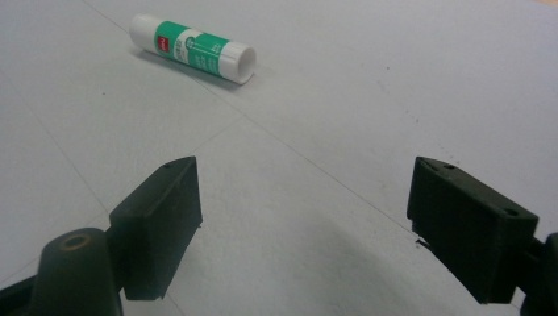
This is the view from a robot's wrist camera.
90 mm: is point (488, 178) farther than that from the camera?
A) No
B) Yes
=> B
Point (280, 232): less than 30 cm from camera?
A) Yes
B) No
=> A
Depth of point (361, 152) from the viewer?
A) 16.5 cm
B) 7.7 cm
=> A
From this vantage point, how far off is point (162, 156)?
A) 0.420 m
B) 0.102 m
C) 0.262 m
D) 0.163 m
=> D
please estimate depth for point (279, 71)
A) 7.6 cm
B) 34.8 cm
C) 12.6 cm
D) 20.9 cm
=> D
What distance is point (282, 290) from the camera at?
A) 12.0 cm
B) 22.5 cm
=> A
